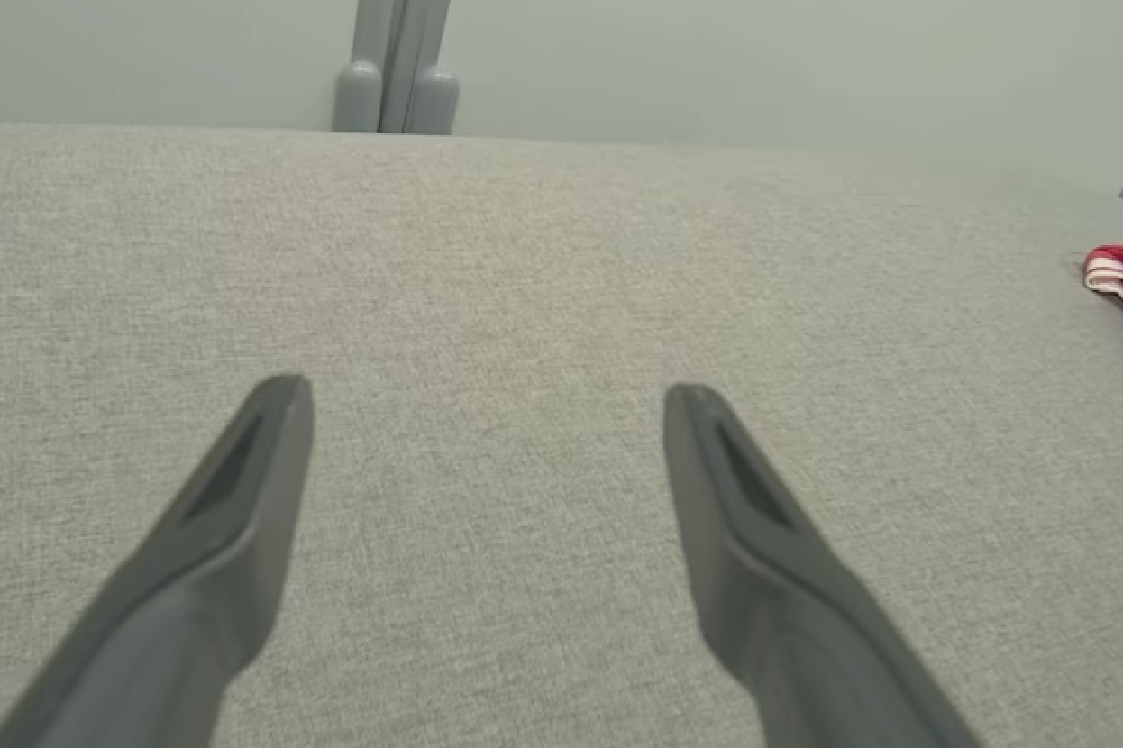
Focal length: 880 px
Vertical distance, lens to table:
19 centimeters
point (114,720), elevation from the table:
12 centimeters
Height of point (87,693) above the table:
12 centimeters
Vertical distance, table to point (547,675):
0 centimeters
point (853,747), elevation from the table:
14 centimeters
